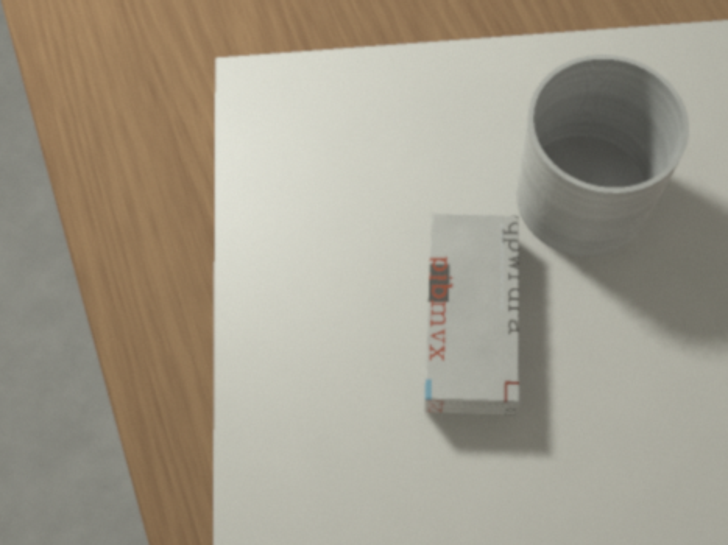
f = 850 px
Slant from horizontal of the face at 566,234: 89°
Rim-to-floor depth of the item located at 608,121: 70 mm
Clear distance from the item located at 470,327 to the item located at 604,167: 9 mm
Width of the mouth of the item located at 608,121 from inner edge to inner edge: 71 mm
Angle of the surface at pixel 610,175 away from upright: 90°
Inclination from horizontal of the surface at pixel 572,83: 90°
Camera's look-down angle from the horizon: 67°
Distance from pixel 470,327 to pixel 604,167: 128 mm
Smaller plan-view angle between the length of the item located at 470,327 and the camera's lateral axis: 86°
